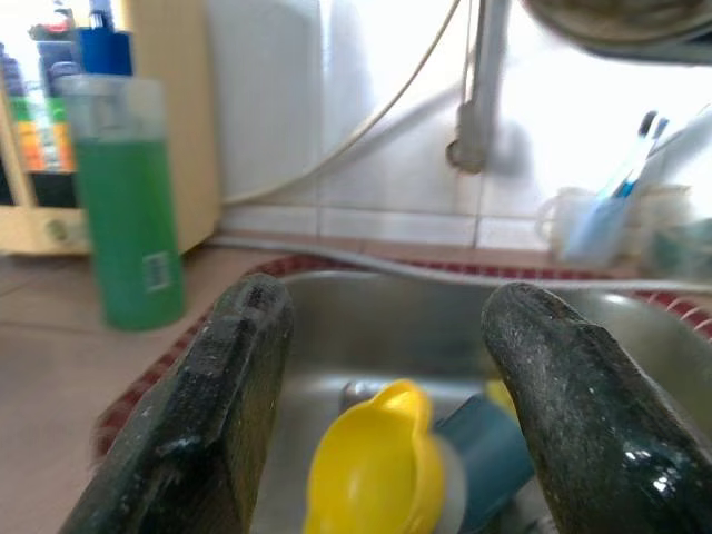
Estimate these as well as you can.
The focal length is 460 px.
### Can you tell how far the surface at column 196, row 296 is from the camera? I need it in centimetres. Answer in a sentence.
From where the picture was taken, the surface at column 196, row 296 is about 38.1cm away.

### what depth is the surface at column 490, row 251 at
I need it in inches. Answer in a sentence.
From the viewpoint of this photo, the surface at column 490, row 251 is 20.5in away.

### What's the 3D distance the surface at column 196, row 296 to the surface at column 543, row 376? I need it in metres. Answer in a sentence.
The segment joining the surface at column 196, row 296 and the surface at column 543, row 376 has a length of 0.347m.

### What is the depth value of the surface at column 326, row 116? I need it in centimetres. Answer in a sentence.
The distance between the lens and the surface at column 326, row 116 is 50.5cm.

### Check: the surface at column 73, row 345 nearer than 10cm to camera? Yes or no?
No

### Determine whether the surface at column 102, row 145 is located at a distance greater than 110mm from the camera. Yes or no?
Yes

